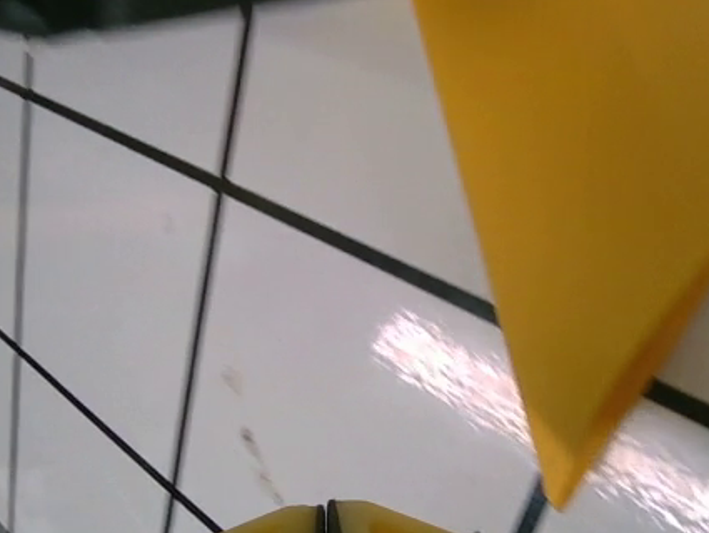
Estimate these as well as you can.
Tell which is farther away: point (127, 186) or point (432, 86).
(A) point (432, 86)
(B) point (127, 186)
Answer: (B) point (127, 186)
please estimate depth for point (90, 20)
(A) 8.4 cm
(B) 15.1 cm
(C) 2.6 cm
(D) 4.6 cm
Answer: (A) 8.4 cm
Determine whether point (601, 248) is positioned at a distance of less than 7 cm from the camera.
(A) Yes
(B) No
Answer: (B) No
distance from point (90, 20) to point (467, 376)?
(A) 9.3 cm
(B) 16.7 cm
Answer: (A) 9.3 cm
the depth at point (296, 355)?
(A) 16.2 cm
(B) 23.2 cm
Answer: (A) 16.2 cm
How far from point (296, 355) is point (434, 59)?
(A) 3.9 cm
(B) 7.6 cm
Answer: (B) 7.6 cm
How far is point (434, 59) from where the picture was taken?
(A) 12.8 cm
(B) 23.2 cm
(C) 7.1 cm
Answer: (A) 12.8 cm
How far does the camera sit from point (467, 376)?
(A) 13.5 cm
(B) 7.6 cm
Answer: (A) 13.5 cm
